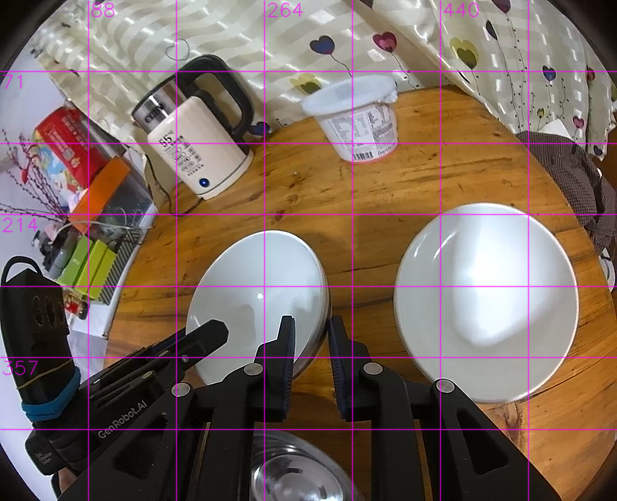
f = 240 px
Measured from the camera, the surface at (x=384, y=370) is 76 mm away.
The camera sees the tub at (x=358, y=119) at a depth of 219 mm.
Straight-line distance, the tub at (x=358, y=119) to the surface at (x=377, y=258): 152 mm.
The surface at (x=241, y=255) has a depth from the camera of 180 mm.
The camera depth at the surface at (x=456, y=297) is 126 mm.
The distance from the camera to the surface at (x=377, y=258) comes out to 201 mm.
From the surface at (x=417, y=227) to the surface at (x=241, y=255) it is 154 mm.
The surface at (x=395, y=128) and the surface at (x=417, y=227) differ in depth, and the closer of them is the surface at (x=417, y=227).
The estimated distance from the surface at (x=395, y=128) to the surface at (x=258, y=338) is 279 mm.
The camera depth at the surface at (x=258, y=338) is 175 mm.
